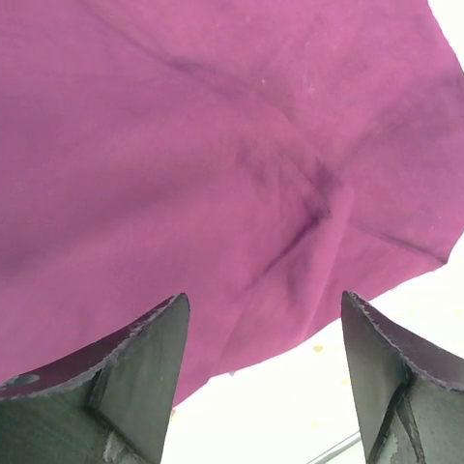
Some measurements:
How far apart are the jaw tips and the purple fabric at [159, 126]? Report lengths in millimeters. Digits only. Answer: 155
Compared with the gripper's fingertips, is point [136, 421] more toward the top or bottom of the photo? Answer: bottom
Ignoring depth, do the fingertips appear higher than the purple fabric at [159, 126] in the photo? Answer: no
